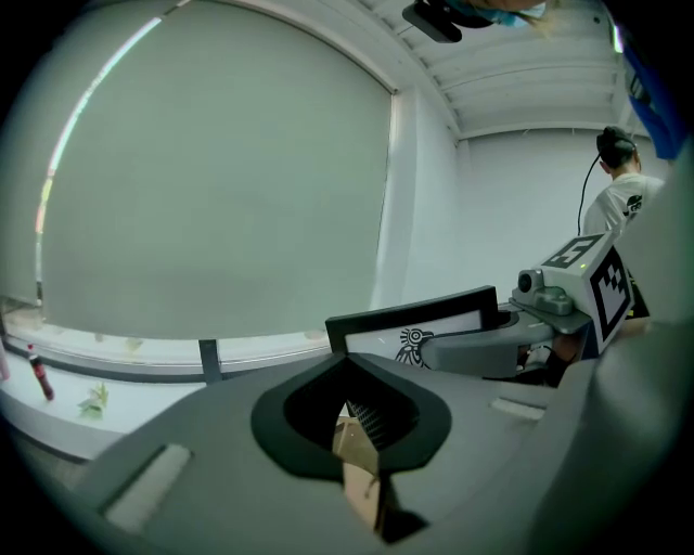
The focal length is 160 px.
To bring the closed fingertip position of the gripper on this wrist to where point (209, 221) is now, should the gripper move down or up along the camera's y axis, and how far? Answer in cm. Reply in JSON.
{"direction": "up", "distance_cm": 25.8}

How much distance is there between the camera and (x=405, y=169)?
40.63 inches

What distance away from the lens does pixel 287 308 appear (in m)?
0.778

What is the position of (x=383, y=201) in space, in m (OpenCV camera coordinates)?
(0.257, -0.530, 1.119)

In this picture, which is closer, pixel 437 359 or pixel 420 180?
pixel 437 359

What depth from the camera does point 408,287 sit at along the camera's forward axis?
1053 millimetres

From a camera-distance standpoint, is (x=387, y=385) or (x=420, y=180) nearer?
(x=387, y=385)

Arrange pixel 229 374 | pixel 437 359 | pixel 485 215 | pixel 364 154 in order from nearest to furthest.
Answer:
pixel 437 359 → pixel 229 374 → pixel 364 154 → pixel 485 215

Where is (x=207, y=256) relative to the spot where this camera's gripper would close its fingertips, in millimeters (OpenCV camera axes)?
(-560, -122, 416)

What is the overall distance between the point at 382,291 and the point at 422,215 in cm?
61.6

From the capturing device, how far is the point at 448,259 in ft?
4.889

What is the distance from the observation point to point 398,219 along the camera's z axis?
41.81 inches

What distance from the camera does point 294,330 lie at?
81.1cm

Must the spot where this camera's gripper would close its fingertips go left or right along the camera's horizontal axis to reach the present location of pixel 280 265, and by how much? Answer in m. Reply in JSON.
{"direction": "left", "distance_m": 0.324}

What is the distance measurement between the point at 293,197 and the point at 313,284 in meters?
0.450

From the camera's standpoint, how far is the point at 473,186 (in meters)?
1.548

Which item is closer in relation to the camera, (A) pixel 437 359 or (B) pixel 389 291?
(A) pixel 437 359

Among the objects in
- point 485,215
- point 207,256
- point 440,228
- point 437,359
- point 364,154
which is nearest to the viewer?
point 437,359

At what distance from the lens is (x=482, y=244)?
152.4 cm

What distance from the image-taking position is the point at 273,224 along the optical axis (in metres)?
0.684

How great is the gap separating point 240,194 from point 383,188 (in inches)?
36.95

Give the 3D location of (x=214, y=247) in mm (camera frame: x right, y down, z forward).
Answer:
(-529, -103, 538)

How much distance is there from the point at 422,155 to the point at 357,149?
1.720 feet

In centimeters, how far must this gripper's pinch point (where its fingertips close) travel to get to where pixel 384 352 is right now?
2.8

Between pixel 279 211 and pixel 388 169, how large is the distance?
0.918 m

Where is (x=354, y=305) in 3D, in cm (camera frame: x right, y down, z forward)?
(4.0, 20.6, 105.9)

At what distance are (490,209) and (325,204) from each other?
1873 mm
